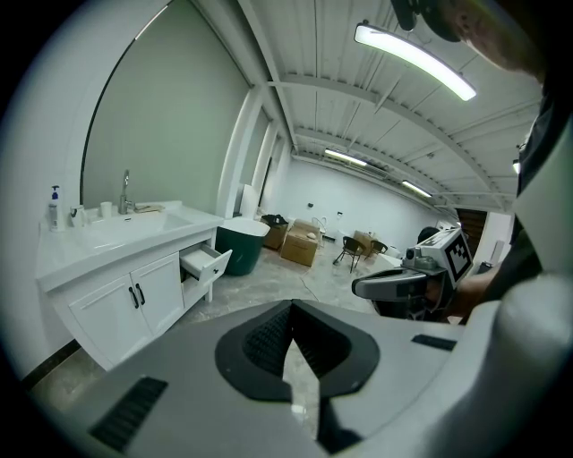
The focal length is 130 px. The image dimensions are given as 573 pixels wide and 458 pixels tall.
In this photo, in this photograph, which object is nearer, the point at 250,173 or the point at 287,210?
the point at 250,173

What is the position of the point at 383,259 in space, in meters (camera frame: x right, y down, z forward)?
(1.727, 0.525, 2.143)

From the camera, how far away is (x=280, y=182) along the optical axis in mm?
4025

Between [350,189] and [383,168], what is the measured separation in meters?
1.251

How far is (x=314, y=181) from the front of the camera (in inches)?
173.52

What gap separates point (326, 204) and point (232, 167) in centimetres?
348.9

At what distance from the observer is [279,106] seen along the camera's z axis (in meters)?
2.091

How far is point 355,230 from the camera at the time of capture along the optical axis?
4466mm

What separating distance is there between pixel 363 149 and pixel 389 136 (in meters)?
0.860

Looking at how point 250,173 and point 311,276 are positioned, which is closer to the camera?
point 311,276

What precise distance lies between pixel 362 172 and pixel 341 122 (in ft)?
6.932

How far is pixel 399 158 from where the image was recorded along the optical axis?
2.648 m

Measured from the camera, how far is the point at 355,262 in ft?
10.170

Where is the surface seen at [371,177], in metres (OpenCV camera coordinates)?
(2.747, -1.789, 3.935)

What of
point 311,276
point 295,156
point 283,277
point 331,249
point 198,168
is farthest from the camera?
point 295,156

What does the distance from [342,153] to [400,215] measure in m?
3.118

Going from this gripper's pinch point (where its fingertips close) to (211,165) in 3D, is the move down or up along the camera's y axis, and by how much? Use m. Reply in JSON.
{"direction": "up", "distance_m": 0.863}

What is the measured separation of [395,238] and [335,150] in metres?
3.755

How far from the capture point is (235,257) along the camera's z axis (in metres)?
1.381

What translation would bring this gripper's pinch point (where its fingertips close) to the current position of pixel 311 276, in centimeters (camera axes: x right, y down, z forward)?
(34.9, 67.5, 196.0)

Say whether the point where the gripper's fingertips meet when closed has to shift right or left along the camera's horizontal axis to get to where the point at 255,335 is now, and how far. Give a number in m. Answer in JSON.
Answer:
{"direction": "left", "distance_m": 0.026}

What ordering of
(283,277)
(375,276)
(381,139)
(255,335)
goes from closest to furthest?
1. (255,335)
2. (375,276)
3. (283,277)
4. (381,139)

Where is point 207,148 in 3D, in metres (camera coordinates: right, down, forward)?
(-0.915, -0.939, 1.250)

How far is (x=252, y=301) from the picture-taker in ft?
4.185

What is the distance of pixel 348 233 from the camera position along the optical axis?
453.0 centimetres

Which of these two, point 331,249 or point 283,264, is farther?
point 331,249

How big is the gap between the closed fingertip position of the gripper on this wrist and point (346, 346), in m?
0.063
